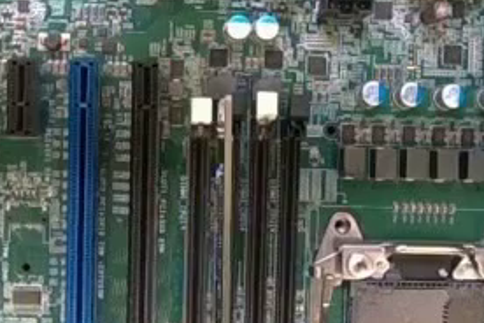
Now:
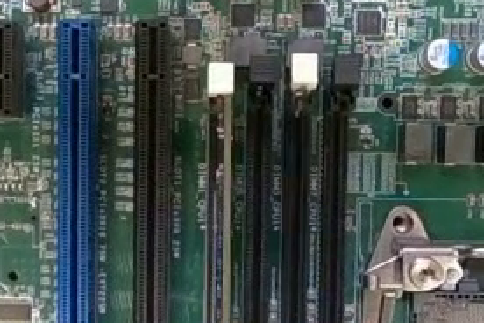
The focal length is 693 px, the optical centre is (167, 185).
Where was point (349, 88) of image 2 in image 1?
[302, 119]
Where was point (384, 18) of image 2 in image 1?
[329, 63]
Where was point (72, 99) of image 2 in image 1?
[81, 123]
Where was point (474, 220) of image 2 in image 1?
[398, 223]
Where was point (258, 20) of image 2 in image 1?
[230, 62]
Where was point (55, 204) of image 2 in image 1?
[63, 208]
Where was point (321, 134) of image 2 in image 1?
[279, 154]
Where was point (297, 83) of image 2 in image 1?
[261, 114]
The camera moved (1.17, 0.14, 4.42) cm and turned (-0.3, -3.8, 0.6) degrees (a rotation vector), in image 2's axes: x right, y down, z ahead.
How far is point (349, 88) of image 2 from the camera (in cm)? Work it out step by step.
Same point in image 1: (302, 119)
Lens distortion: small
With the camera's turn undone = (302, 119) rotated by (0.3, 3.8, -0.6) degrees = (350, 113)
Disparity in y = 113 - 88 = 25 px
Pixels from centre = 113 - 185 = -72 px
Depth = (focal length * move down - pixels from centre * move ahead) / disparity = (693 * 0.14 - (-72) * 4.42) / 25 = (97.02 - (-318.24)) / 25 = 415.26 / 25 = 16.6 cm
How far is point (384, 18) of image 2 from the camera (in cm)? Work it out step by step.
Same point in image 1: (329, 63)
Lens distortion: small
With the camera's turn undone = (329, 63) rotated by (0.3, 3.8, -0.6) degrees = (377, 55)
Disparity in y = 55 - 18 = 37 px
Pixels from centre = 55 - 185 = -130 px
Depth = (focal length * move down - pixels from centre * move ahead) / disparity = (693 * 0.14 - (-130) * 4.42) / 37 = (97.02 - (-574.6)) / 37 = 671.62 / 37 = 18.2 cm
